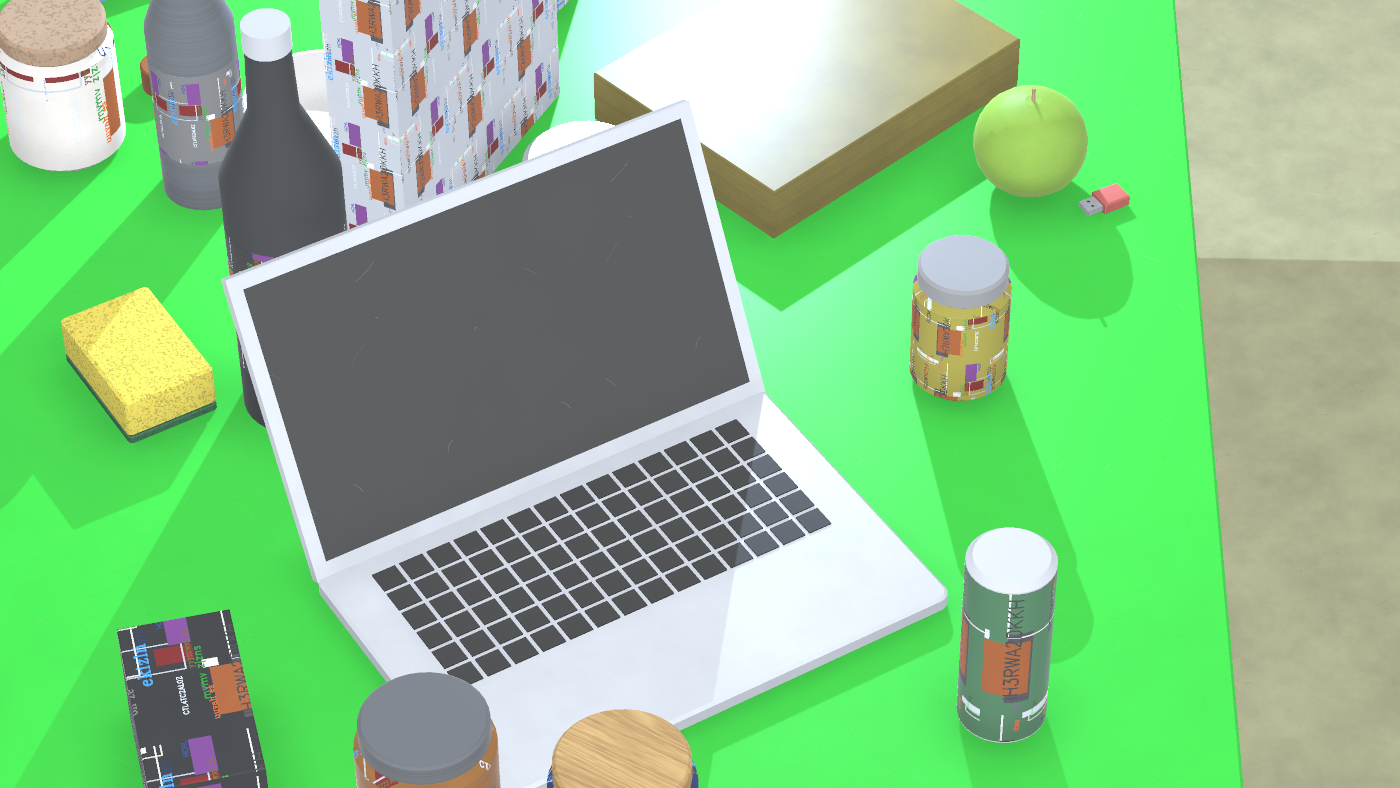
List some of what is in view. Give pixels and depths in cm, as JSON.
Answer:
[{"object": "jar", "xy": [960, 318], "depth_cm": 248.0}, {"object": "plug", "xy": [1105, 200], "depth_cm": 266.8}]

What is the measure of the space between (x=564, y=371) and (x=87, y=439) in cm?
31.5

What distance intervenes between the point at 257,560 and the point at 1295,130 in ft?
6.082

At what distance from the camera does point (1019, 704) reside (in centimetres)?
229.3

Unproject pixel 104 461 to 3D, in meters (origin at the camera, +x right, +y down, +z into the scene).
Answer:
(-0.378, 0.043, 2.499)

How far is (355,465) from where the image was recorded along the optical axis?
7.877ft

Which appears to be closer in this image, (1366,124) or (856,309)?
(856,309)

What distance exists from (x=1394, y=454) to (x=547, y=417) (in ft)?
4.670

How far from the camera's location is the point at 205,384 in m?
2.514

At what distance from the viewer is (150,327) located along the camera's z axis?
253.8 cm

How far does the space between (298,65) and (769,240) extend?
368 millimetres

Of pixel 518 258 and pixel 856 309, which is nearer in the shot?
pixel 518 258

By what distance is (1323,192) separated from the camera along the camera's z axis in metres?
3.948

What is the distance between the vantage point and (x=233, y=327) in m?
2.592

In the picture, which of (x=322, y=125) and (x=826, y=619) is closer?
(x=826, y=619)

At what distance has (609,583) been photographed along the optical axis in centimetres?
239.9

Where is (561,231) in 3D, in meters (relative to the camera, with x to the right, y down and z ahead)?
(-0.086, -0.101, 2.438)

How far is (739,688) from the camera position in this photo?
233.6cm
